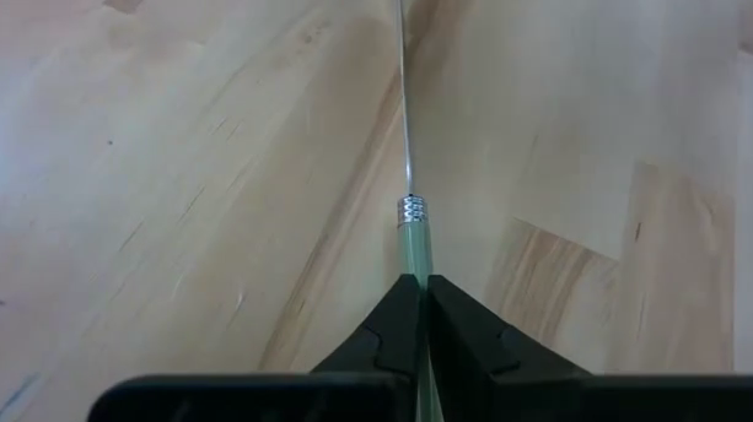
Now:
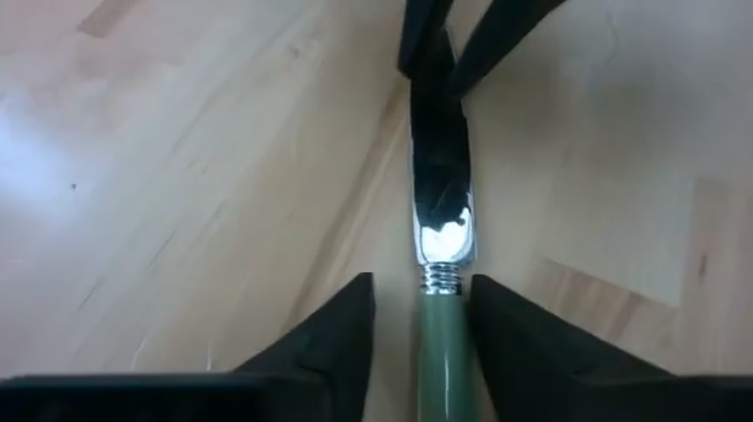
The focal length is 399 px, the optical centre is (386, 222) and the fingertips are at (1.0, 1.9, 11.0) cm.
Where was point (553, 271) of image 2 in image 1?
[524, 230]
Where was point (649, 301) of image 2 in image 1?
[598, 255]
